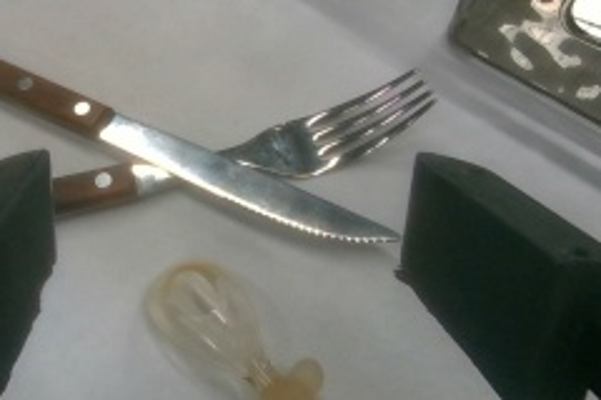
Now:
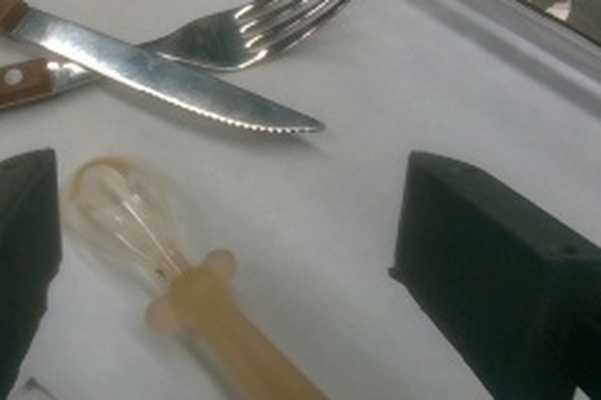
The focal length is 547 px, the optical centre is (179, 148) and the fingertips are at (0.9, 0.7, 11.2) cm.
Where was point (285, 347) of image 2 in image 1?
out of view
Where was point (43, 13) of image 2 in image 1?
[129, 119]
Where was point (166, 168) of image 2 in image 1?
[249, 274]
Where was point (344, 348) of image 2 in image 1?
out of view
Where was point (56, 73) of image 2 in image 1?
[141, 178]
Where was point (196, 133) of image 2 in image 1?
[277, 240]
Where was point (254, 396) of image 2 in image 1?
out of view
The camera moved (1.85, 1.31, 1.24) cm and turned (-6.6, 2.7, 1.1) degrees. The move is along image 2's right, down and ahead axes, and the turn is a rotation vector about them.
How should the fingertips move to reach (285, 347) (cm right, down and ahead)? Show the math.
Same point in image 1: out of view, so can't triangulate
Depth by eye ≈ 14.3 cm
Right of the camera = (x - centre x) * depth / focal length = (285 - 179) * 14.3 / 547 = 2.8 cm
Down from the camera = (y - centre y) * depth / focal length = (347 - 148) * 14.3 / 547 = 5.2 cm
From the fingertips = (right, down, depth) - fingertips = (2.8, 5.2, 14.3) - (0.9, 0.7, 11.2) = (1.9, 4.5, 3.1) cm
Between the fingers? no
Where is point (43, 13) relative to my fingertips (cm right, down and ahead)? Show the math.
Same point in image 1: (129, 119)
Lens distortion: small
Without the rotation = (129, 119) rotated by (6.6, -2.7, -1.1) degrees = (101, 56)
Disparity in x = 101 - 43 = 58 px
Pixels from centre = 101 - 179 = -78 px
Depth = (focal length * move right - pixels from centre * move ahead) / disparity = (547 * 1.85 - (-78) * 1.24) / 58 = (1011.95 - (-96.72)) / 58 = 1108.67 / 58 = 19.1 cm
Right of the camera = (x - centre x) * depth / focal length = (43 - 179) * 19.1 / 547 = -4.7 cm
Down from the camera = (y - centre y) * depth / focal length = (13 - 148) * 19.1 / 547 = -4.7 cm
From the fingertips = (right, down, depth) - fingertips = (-4.7, -4.7, 19.1) - (0.9, 0.7, 11.2) = (-5.6, -5.4, 7.9) cm
Between the fingers? no
